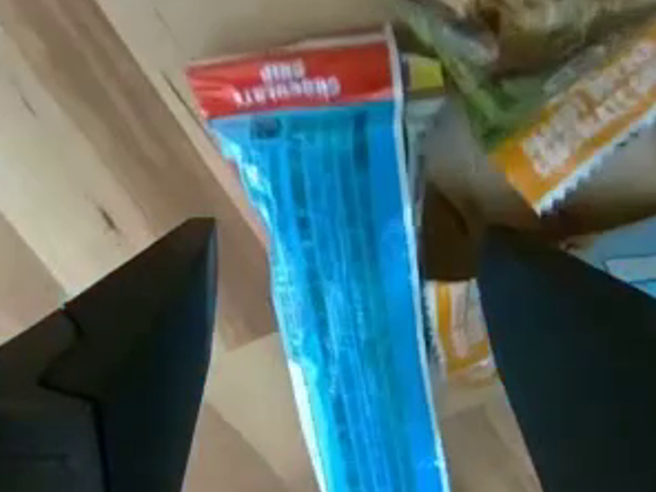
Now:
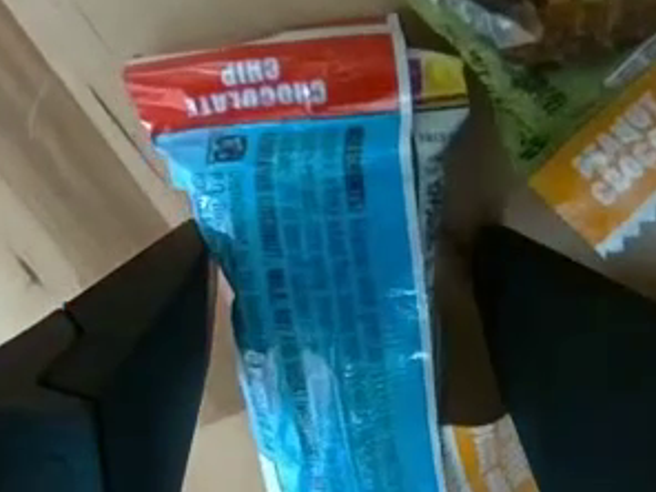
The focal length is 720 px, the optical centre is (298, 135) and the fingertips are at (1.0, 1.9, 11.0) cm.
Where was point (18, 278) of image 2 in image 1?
[99, 225]
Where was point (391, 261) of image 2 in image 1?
[388, 210]
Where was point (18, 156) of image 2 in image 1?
[106, 129]
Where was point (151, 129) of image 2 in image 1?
[208, 115]
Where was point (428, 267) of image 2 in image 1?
[416, 213]
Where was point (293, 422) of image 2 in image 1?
[315, 333]
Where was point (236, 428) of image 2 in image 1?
[268, 343]
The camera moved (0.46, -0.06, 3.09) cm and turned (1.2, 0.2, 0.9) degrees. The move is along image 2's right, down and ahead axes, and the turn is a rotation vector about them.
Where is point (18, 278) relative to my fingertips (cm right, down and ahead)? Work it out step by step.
Match in image 1: (99, 225)
Lens distortion: small
Corrected for the turn = (99, 225) rotated by (-1.2, -0.2, -0.9) degrees = (97, 244)
Parallax in x = 97 - 18 = 79 px
Pixels from centre = 97 - 298 = -201 px
Depth = (focal length × move right - pixels from centre × move ahead) / parallax = (720 × 0.46 - (-201) × 3.09) / 79 = (331.2 - (-621.09)) / 79 = 952.29 / 79 = 12.1 cm
Right of the camera = (x - centre x) × depth / focal length = (18 - 298) × 12.1 / 720 = -4.7 cm
Down from the camera = (y - centre y) × depth / focal length = (278 - 135) × 12.1 / 720 = 2.4 cm
Offset = (right, down, depth) - fingertips = (-4.7, 2.4, 12.1) - (1.0, 1.9, 11.0) = (-5.7, 0.5, 1.1) cm
Would closing now pinch that exact spot? no
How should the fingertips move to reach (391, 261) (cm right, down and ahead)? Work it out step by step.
Match in image 1: (388, 210)
Lens distortion: small
Corrected for the turn = (388, 210) rotated by (-1.2, -0.2, -0.9) degrees = (387, 224)
Parallax in y = 224 - 261 = -37 px
Pixels from centre = 224 - 135 = 89 px
Depth = (focal length × move down - pixels from centre × move ahead) / parallax = (720 × (-0.06) - 89 × 3.09) / (-37) = (-43.2 - 275.01) / (-37) = -318.21 / (-37) = 8.6 cm
Right of the camera = (x - centre x) × depth / focal length = (391 - 298) × 8.6 / 720 = 1.1 cm
Down from the camera = (y - centre y) × depth / focal length = (261 - 135) × 8.6 / 720 = 1.5 cm
Offset = (right, down, depth) - fingertips = (1.1, 1.5, 8.6) - (1.0, 1.9, 11.0) = (0.1, -0.4, -2.4) cm
Would closing now pinch that exact spot? maybe
